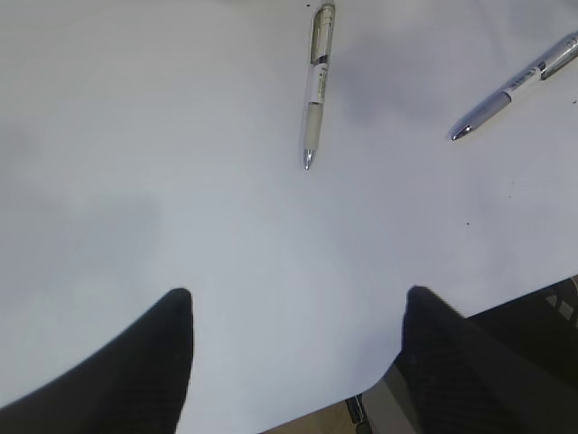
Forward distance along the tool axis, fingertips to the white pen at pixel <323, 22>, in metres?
About 0.295 m.

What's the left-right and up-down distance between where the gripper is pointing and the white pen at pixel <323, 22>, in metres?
0.024 m to the right and 0.079 m up, roughly.

